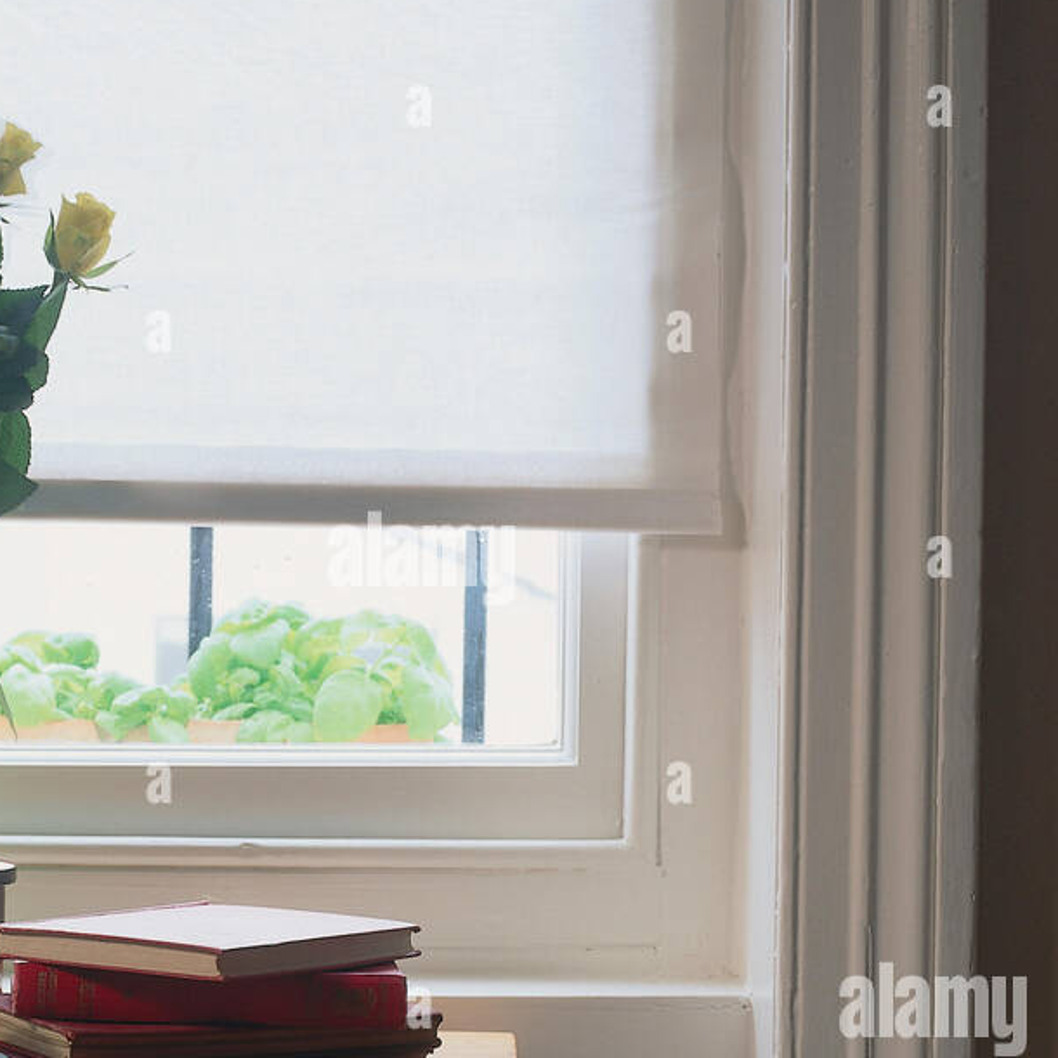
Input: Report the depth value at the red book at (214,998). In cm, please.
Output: 133 centimeters, roughly.
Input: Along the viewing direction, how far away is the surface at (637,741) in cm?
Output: Estimated at 162 centimeters.
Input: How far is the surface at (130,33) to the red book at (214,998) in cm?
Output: Around 56 centimeters.
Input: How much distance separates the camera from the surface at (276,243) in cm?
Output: I'd estimate 158 centimeters.
